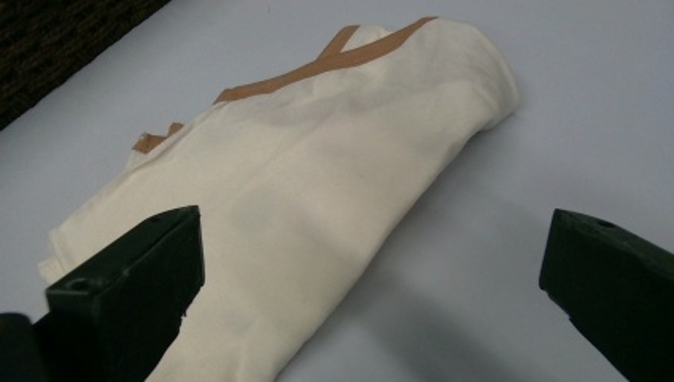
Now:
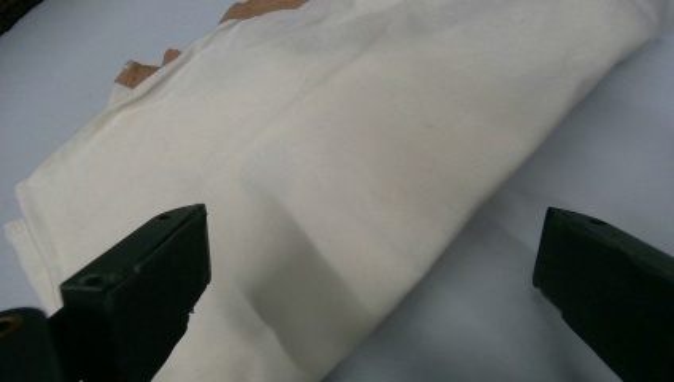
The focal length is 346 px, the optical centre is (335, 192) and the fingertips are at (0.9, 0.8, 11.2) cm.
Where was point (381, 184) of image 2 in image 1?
[331, 217]
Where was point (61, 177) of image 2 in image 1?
[88, 223]
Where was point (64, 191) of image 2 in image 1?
[90, 234]
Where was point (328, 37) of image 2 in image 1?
[294, 114]
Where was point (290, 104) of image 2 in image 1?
[267, 162]
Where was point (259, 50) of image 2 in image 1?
[244, 123]
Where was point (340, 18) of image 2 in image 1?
[302, 101]
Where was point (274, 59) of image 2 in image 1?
[255, 130]
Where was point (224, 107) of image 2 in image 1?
[218, 166]
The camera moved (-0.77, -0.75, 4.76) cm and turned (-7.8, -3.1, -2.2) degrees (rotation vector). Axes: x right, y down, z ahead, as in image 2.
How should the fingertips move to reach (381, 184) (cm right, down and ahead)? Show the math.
Same point in image 1: (331, 217)
Lens distortion: small
Without the rotation = (331, 217) rotated by (7.8, 3.1, 2.2) degrees = (350, 170)
Shift in x = 350 - 381 = -31 px
Pixels from centre = 350 - 335 = 15 px
Depth = (focal length * move right - pixels from centre * move ahead) / shift = (346 * (-0.77) - 15 * 4.76) / (-31) = (-266.42 - 71.4) / (-31) = -337.82 / (-31) = 10.9 cm
Right of the camera = (x - centre x) * depth / focal length = (381 - 335) * 10.9 / 346 = 1.4 cm
Down from the camera = (y - centre y) * depth / focal length = (184 - 192) * 10.9 / 346 = -0.3 cm
Offset = (right, down, depth) - fingertips = (1.4, -0.3, 10.9) - (0.9, 0.8, 11.2) = (0.5, -1.1, -0.3) cm
Between the fingers? maybe
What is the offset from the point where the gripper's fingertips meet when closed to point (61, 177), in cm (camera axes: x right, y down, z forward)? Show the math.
Same point in image 1: (88, 223)
Lens distortion: small
Without the rotation = (88, 223) rotated by (7.8, 3.1, 2.2) degrees = (115, 167)
Shift in x = 115 - 61 = 54 px
Pixels from centre = 115 - 335 = -220 px
Depth = (focal length * move right - pixels from centre * move ahead) / shift = (346 * (-0.77) - (-220) * 4.76) / 54 = (-266.42 - (-1047.2)) / 54 = 780.78 / 54 = 14.5 cm
Right of the camera = (x - centre x) * depth / focal length = (61 - 335) * 14.5 / 346 = -11.5 cm
Down from the camera = (y - centre y) * depth / focal length = (177 - 192) * 14.5 / 346 = -0.6 cm
Offset = (right, down, depth) - fingertips = (-11.5, -0.6, 14.5) - (0.9, 0.8, 11.2) = (-12.4, -1.4, 3.3) cm
Between the fingers? no
